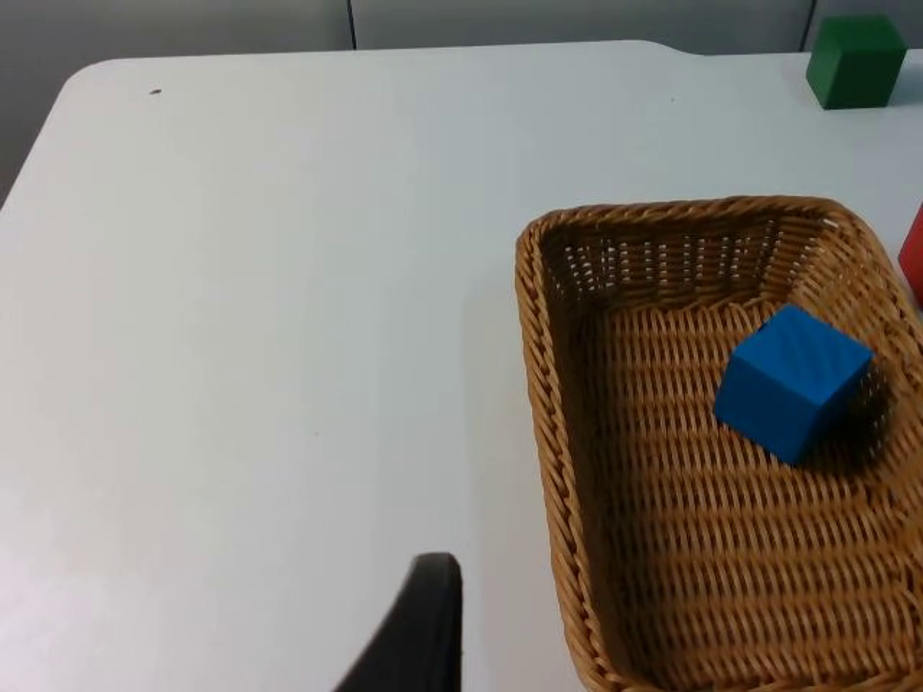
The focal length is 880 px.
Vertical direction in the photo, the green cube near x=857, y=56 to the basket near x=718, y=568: down.
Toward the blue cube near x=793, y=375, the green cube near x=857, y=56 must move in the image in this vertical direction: down.
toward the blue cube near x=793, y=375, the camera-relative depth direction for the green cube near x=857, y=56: closer
